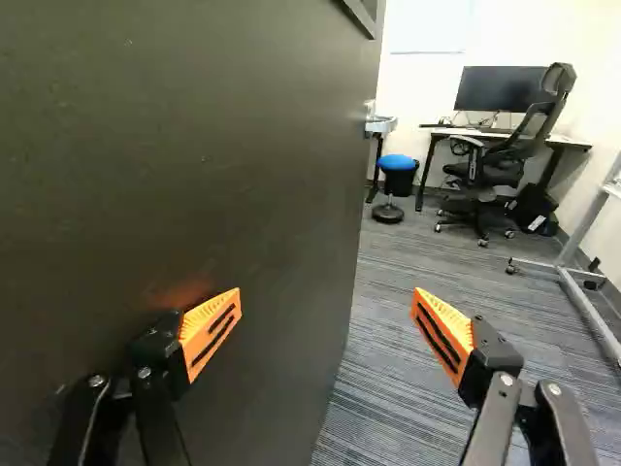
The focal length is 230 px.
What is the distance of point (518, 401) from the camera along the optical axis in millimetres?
95

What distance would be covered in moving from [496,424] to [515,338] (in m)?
1.516

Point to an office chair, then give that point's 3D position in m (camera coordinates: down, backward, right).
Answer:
[496,155], at (-0.641, -1.669, 1.293)

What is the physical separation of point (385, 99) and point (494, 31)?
3.508 feet

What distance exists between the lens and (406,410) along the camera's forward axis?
91.4 cm

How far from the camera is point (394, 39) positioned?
2.338 m

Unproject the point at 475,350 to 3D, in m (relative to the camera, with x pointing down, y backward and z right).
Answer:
(0.054, -0.115, 0.079)

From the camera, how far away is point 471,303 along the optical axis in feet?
4.548

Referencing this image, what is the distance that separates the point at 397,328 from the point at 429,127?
222.1 cm

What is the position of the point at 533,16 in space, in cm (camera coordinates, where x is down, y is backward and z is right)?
(-199.4, -191.7, 188.4)

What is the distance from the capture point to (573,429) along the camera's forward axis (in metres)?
0.080

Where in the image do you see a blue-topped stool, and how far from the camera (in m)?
[396, 165], 1.944 m

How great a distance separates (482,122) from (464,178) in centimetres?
92.2

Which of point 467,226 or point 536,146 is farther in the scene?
point 467,226

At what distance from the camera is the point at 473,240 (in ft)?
6.577

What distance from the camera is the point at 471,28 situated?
2101mm

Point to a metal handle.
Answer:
[381,124]

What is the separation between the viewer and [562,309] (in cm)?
134.1

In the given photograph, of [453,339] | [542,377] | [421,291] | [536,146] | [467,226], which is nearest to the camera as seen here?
[453,339]
